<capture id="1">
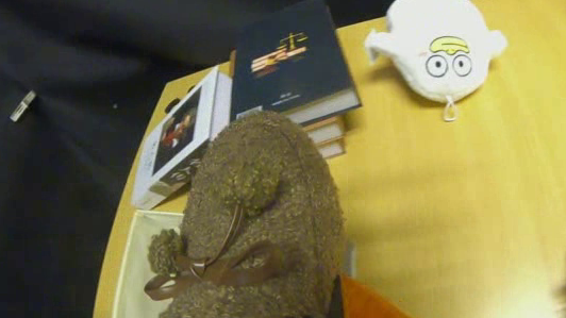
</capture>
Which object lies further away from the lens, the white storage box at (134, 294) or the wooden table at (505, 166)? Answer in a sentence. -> Between the white storage box at (134, 294) and the wooden table at (505, 166), the more distant from the lens is the wooden table.
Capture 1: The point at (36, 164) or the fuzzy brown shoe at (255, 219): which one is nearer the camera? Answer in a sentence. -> Out of the point at (36, 164) and the fuzzy brown shoe at (255, 219), closest to the camera is the fuzzy brown shoe at (255, 219).
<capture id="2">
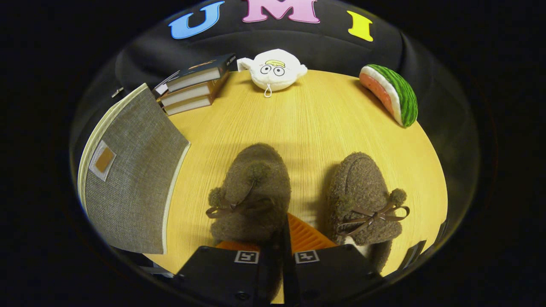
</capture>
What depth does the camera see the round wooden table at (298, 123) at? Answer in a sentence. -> Along the camera's viewing axis, the round wooden table at (298, 123) is 27.1cm out.
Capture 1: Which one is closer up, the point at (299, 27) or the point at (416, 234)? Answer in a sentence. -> Of the two, the point at (299, 27) and the point at (416, 234), the one nearest the camera is the point at (416, 234).
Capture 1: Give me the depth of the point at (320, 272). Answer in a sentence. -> Along the camera's viewing axis, the point at (320, 272) is 12.3cm out.
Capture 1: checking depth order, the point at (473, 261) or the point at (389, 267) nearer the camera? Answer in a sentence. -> Of the point at (473, 261) and the point at (389, 267), nearest the camera position is the point at (473, 261).
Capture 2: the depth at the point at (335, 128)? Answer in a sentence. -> The point at (335, 128) appears at a camera distance of 26.0cm.
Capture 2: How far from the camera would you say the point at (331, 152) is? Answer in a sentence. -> The point at (331, 152) is at a depth of 22.7cm.
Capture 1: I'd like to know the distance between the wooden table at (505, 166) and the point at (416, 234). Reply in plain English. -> Straight-line distance, the wooden table at (505, 166) to the point at (416, 234): 14.6cm.
